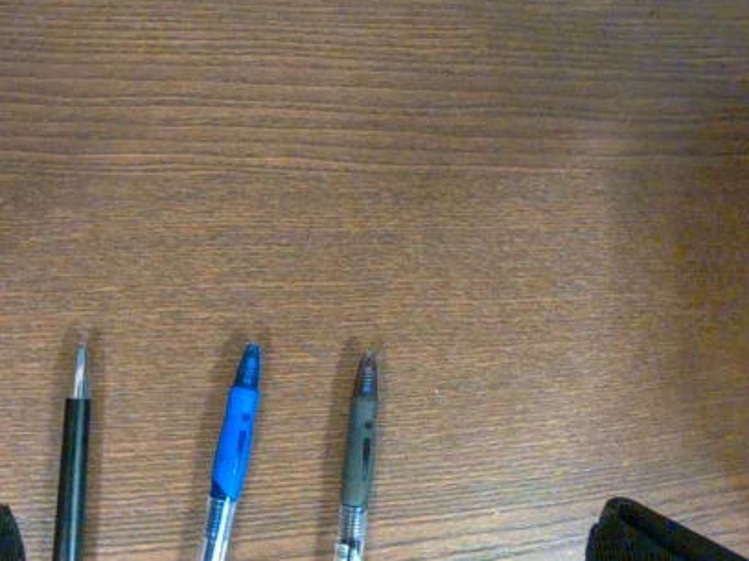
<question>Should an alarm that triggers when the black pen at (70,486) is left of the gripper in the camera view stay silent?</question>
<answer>no</answer>
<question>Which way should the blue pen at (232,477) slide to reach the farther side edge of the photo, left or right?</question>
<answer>right</answer>
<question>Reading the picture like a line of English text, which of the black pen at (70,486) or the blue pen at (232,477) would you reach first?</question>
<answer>the black pen</answer>
